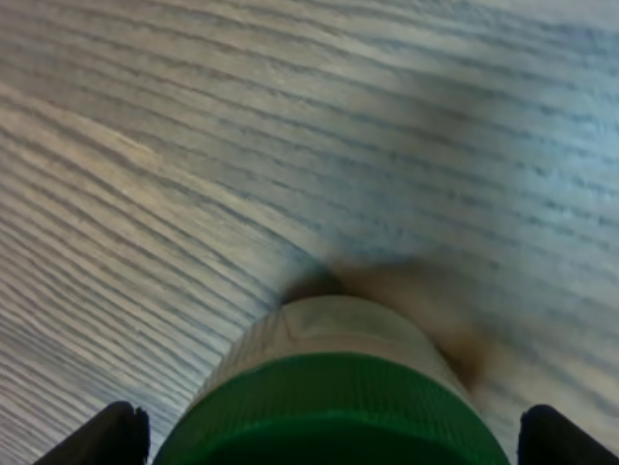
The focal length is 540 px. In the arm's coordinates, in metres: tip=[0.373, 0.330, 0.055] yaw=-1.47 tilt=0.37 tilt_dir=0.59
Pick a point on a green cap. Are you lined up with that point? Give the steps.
Green cap: at (338, 437)
Going straight down, the gripper lands at: (347, 434)
Gap right in the image ≈ 0.002 m
Gap up in the image ≈ 0.008 m
Image right, in the arm's axes = (cos(yaw), sin(yaw)) = (cos(-1.47), sin(-1.47)) = (0.101, -0.995)
Image up, in the arm's axes = (-sin(yaw), cos(yaw)) = (0.995, 0.101)
Move = gap right * image right + gap up * image up = 0.002 * (0.101, -0.995) + 0.008 * (0.995, 0.101) = (0.008, -0.001) m
Goal = tip + move = (0.373, 0.330) + (0.008, -0.001) = (0.381, 0.329) m
Distance to move = sqrt(0.008^2 + (-0.001)^2) = 0.008 m
Lined up (within 0.02 m)? 0.008 < 0.02, so yes
